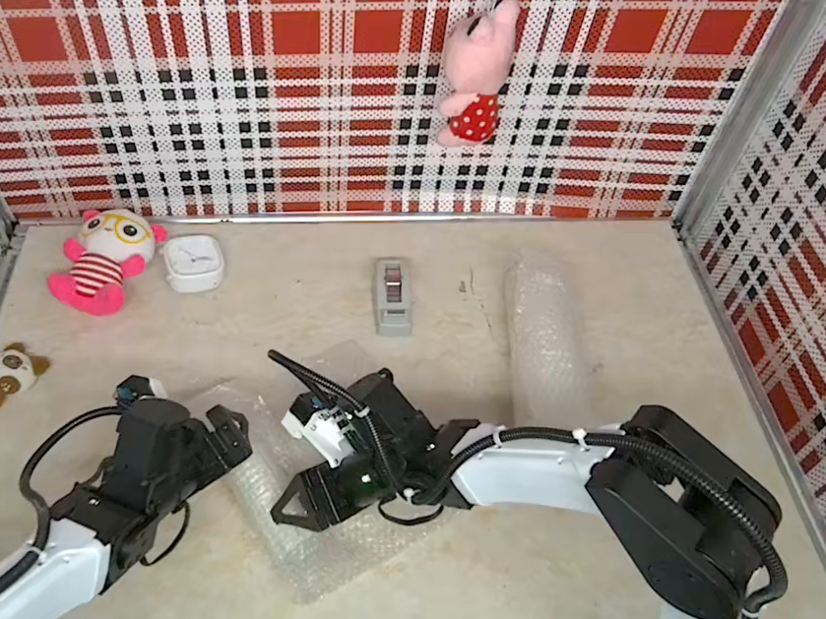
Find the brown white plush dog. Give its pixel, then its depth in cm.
(12, 370), 101.3 cm
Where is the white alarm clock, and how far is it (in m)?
(195, 260), 1.141 m
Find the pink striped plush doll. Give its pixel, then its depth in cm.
(112, 246), 111.8 cm
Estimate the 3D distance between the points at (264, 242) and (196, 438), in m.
0.491
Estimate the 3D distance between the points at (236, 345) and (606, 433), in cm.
63.6
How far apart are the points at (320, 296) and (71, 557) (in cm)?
63.7
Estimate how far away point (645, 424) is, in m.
0.531
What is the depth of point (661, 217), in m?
1.271
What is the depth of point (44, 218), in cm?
128.1
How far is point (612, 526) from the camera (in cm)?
51.0
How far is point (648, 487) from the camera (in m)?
0.500
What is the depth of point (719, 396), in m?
1.016
